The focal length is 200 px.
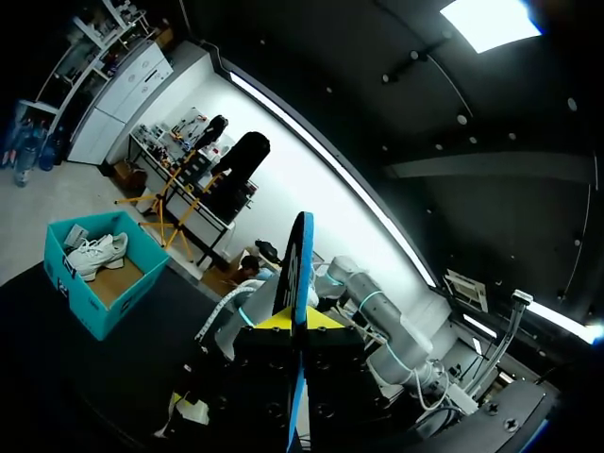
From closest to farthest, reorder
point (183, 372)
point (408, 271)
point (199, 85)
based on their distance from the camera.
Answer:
point (183, 372) < point (199, 85) < point (408, 271)

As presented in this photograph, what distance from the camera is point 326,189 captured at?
3.350 meters

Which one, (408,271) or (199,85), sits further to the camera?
(408,271)

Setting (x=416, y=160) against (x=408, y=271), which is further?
(x=408, y=271)

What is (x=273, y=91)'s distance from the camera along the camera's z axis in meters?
2.586

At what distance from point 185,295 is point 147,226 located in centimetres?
214.9

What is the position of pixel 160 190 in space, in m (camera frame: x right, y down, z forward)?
(-2.361, -0.701, 2.732)

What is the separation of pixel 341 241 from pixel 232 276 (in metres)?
1.985

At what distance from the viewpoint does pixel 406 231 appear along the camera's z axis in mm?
3291

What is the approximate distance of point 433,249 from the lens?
11.653 feet

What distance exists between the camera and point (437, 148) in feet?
5.826

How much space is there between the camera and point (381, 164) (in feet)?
9.704

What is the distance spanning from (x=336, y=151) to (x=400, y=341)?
2908 millimetres

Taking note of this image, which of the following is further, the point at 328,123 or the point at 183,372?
the point at 328,123

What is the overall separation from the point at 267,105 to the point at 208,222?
2.116 m

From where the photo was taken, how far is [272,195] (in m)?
3.152

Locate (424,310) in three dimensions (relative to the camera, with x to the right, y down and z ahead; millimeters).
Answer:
(3128, 2006, 4037)

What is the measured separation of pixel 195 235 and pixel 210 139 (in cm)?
164.0

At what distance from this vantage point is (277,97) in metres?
2.507

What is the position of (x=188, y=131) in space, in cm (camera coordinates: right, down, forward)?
(-189.5, -169.1, 268.2)

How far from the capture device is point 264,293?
1.051 ft

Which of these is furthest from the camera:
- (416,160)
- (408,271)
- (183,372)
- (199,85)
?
(408,271)

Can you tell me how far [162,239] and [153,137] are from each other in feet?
5.540
